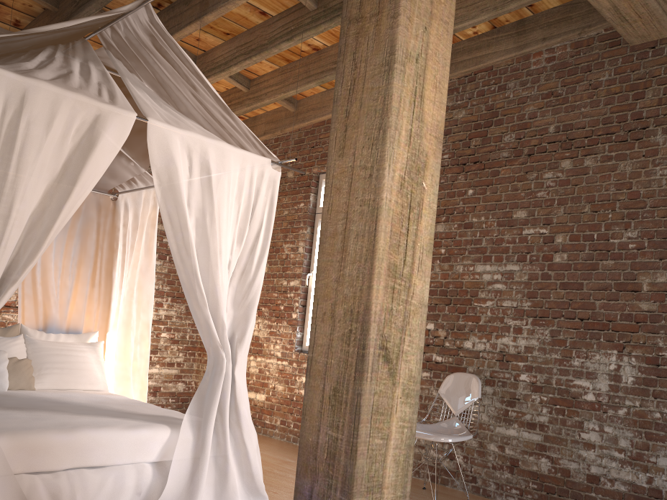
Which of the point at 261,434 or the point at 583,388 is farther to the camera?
the point at 261,434

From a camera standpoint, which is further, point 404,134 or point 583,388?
point 583,388

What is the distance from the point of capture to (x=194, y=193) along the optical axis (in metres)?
3.55

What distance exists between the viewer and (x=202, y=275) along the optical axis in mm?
3604

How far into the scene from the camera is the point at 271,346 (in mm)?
6512

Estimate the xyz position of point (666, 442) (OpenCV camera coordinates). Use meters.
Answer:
(2.02, 1.15, 3.62)

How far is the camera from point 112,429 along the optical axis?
3.33m

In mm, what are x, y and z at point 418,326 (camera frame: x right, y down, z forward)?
(291, 260, 2143)

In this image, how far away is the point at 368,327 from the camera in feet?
6.51

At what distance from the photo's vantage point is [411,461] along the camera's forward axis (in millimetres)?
2103

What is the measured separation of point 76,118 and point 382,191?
70.0 inches

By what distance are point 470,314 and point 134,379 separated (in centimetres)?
266

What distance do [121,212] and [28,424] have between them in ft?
8.29

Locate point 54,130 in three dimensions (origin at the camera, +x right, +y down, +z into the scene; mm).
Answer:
(-1259, -531, 3030)

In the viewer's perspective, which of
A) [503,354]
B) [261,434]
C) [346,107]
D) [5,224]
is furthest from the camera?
[261,434]

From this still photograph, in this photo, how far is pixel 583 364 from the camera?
4.09 meters

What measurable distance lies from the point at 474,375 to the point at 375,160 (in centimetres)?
288

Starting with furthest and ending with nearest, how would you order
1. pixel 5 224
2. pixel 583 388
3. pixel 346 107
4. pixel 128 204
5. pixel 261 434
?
pixel 261 434, pixel 128 204, pixel 583 388, pixel 5 224, pixel 346 107

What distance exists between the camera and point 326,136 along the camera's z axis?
6.41 metres

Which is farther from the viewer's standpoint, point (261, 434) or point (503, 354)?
point (261, 434)

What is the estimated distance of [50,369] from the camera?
480 cm

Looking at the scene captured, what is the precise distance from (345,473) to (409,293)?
2.04ft

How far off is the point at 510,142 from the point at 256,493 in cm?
310
